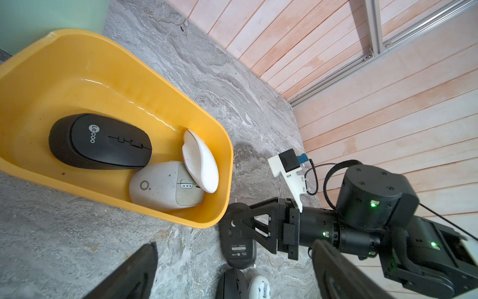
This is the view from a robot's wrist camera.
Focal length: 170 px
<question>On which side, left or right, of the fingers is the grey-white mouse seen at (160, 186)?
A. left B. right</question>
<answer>A.</answer>
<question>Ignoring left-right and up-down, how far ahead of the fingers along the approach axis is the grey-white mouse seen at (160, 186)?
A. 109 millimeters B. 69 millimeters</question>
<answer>A.</answer>
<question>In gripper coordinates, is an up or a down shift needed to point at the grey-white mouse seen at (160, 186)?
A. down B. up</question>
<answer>A.</answer>
